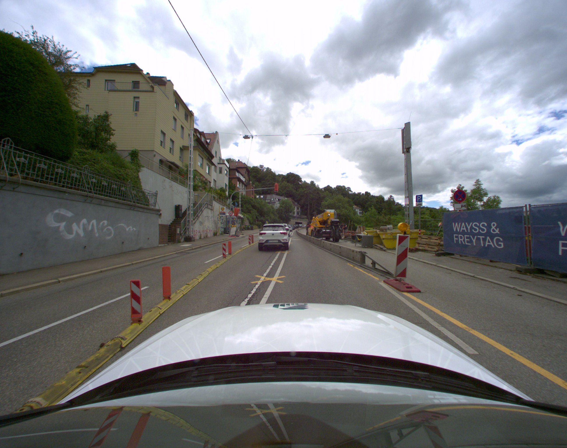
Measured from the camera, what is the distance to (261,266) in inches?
304

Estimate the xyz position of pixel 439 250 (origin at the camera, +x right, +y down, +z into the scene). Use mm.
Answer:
(7799, 1396, 10897)

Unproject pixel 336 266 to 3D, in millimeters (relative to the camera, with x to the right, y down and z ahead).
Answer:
(1721, 1520, 7449)

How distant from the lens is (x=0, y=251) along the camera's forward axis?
6.25 meters

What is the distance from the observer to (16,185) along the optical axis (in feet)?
21.5

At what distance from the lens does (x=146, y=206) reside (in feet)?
40.7

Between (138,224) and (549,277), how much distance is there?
54.5ft

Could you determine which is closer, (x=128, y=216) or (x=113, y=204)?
(x=113, y=204)

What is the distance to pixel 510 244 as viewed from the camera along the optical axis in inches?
268

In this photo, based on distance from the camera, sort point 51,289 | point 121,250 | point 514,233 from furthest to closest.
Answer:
point 121,250 → point 514,233 → point 51,289

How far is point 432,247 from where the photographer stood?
11.3 metres

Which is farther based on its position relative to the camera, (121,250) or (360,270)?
(121,250)

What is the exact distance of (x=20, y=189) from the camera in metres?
6.65

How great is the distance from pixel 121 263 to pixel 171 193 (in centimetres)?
1158

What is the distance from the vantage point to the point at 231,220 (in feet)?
96.2

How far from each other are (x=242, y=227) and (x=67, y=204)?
33.4 m

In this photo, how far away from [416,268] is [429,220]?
435 inches

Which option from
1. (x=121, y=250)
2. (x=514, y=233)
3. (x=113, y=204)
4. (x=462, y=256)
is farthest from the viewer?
(x=121, y=250)

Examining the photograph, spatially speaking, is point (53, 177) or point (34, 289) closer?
point (34, 289)

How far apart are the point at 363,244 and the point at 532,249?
824 centimetres

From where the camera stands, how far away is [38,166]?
787 cm

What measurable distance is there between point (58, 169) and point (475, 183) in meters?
20.3

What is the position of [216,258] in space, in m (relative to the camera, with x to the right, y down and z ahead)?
(-3.18, 1.58, 9.50)
